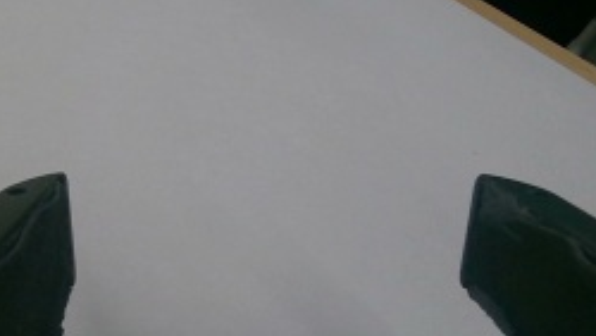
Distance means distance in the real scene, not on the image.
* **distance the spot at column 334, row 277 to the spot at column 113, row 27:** 6 in
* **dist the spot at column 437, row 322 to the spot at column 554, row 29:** 62 in
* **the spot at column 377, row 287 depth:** 7 in
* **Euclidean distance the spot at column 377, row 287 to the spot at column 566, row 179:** 6 in
